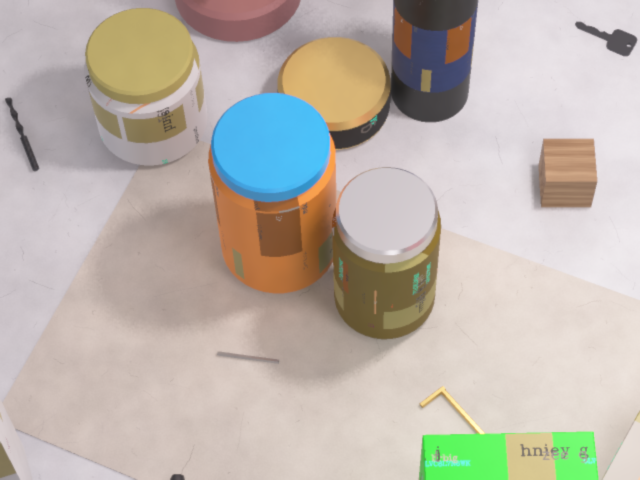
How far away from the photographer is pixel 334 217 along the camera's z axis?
41.39 inches

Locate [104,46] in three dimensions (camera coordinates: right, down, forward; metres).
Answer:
(-0.153, -0.138, 1.138)

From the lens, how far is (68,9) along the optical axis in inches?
50.21

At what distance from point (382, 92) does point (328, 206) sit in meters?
0.148

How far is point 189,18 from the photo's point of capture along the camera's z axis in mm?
1251

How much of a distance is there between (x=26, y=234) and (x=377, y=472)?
0.316 m

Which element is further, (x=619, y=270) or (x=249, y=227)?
(x=619, y=270)

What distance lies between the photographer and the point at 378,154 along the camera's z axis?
1202 mm

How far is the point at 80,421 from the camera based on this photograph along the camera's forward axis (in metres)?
1.099

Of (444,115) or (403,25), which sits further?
(444,115)

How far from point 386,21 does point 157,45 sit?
21.3cm

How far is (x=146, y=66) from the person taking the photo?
1128 millimetres

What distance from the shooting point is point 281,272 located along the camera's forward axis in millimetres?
1110

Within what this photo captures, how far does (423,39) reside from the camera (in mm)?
1125

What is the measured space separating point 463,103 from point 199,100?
7.98 inches

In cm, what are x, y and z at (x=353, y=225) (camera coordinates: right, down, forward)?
(2.2, -0.9, 102.6)
